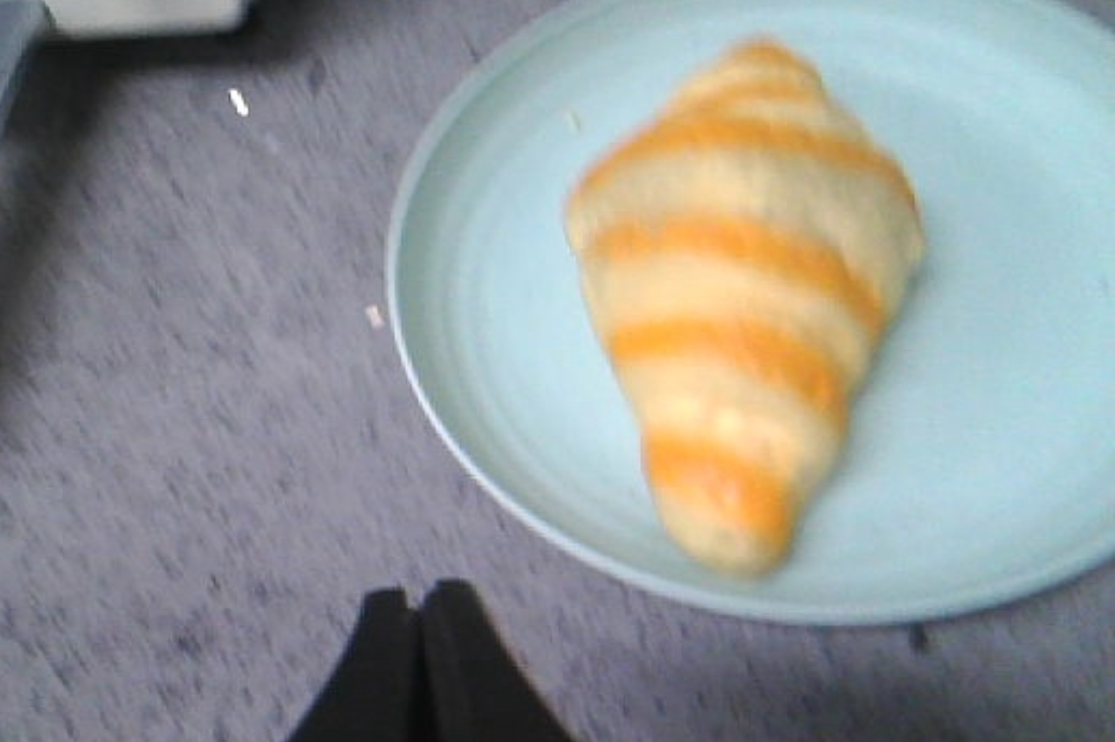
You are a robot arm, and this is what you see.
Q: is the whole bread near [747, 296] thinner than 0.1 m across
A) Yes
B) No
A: A
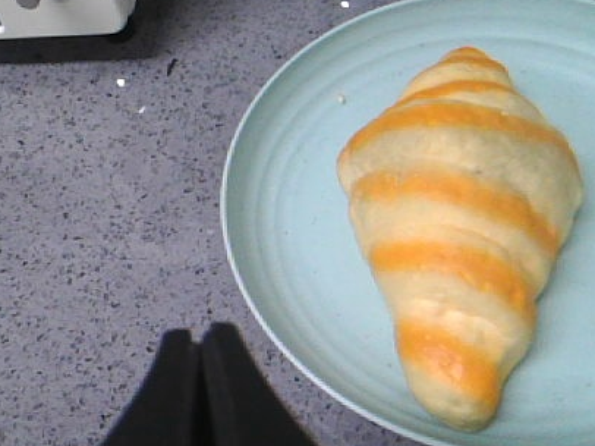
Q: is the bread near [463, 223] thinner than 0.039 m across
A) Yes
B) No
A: B
